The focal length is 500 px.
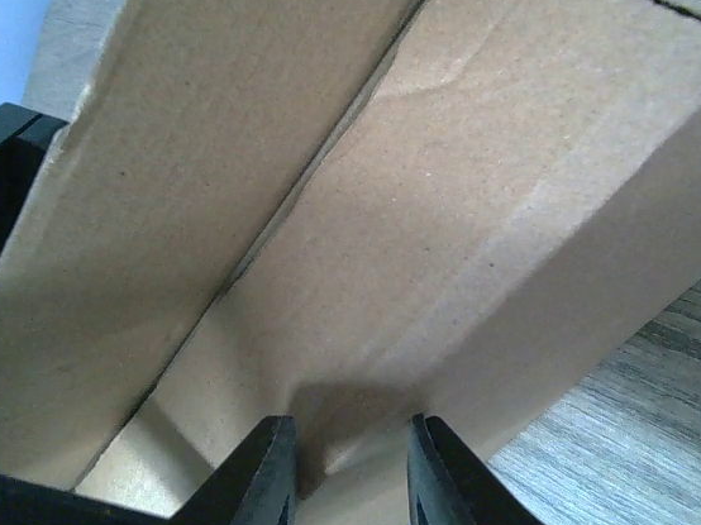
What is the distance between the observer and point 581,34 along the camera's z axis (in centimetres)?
6.8

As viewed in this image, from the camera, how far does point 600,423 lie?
0.145m

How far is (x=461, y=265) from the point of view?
0.076m

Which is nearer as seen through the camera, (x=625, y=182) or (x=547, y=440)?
(x=625, y=182)

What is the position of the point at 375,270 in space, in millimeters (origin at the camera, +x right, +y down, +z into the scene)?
(4, 1, 85)

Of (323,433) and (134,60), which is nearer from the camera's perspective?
(134,60)

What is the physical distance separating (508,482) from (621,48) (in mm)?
138

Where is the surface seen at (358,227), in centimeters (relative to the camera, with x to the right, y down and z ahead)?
(0.1, -0.6, 8.8)

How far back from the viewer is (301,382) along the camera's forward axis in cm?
9.1

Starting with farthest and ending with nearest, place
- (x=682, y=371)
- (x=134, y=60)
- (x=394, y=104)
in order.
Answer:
(x=682, y=371) → (x=394, y=104) → (x=134, y=60)

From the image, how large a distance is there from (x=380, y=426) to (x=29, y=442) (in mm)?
82

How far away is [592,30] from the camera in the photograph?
6.7 cm

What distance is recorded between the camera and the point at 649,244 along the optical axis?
0.289ft

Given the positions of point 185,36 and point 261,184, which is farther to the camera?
point 261,184

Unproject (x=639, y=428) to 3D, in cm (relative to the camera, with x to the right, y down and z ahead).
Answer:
(8.2, 4.7, 13.9)

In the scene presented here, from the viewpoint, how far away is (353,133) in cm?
9.1

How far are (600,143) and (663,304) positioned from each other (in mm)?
88

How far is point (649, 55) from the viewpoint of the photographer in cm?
6.3

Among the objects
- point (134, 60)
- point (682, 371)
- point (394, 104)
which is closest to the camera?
point (134, 60)

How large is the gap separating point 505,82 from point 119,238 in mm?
67

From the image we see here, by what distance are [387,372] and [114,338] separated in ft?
0.185

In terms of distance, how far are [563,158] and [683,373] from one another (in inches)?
3.98

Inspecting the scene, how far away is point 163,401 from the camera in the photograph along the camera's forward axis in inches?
4.63
